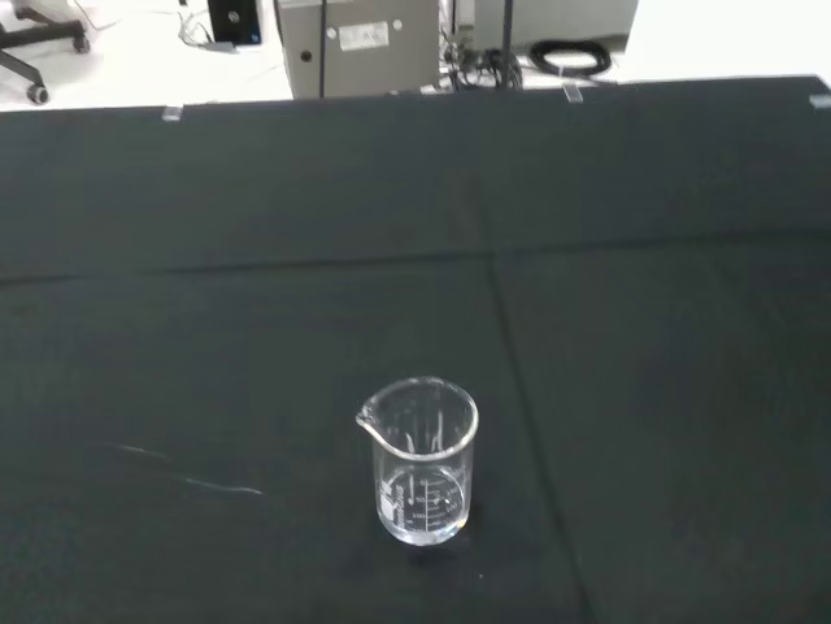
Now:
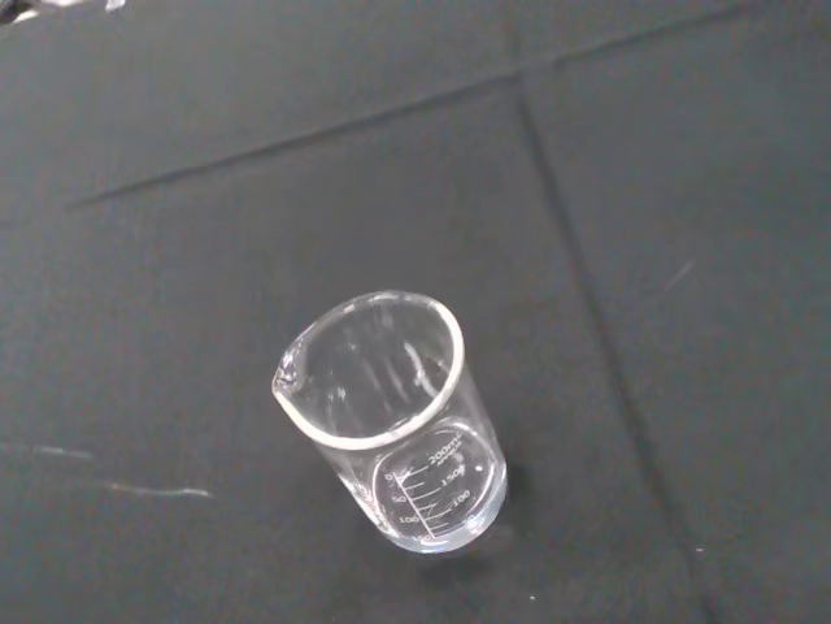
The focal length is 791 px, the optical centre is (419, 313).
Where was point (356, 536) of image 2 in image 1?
[368, 529]
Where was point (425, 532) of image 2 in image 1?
[423, 527]
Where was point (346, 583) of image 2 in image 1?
[360, 556]
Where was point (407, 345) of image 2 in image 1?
[440, 413]
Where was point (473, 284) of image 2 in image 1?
[451, 384]
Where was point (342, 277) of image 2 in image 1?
[359, 363]
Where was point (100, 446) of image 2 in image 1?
[177, 447]
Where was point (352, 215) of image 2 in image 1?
[368, 322]
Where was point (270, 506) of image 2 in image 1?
[308, 504]
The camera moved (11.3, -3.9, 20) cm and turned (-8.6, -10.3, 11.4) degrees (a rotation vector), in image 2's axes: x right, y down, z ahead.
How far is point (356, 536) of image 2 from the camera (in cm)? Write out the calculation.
Match in image 1: (368, 529)
Lens distortion: small
With the camera's turn undone = (368, 529) rotated by (8.6, 10.3, -11.4) degrees = (541, 399)
Shift in x = 541 - 356 = 185 px
Pixels from centre = 541 - 419 = 122 px
Depth = (focal length * move right - pixels from centre * move ahead) / shift = (791 * 11.3 - 122 * 20) / 185 = (8938.3 - 2440) / 185 = 6498.3 / 185 = 35.1 cm
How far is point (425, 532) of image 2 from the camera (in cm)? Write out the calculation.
Match in image 1: (423, 527)
Lens distortion: small
With the camera's turn undone = (423, 527) rotated by (8.6, 10.3, -11.4) degrees = (595, 388)
Shift in x = 595 - 425 = 170 px
Pixels from centre = 595 - 419 = 176 px
Depth = (focal length * move right - pixels from centre * move ahead) / shift = (791 * 11.3 - 176 * 20) / 170 = (8938.3 - 3520) / 170 = 5418.3 / 170 = 31.9 cm
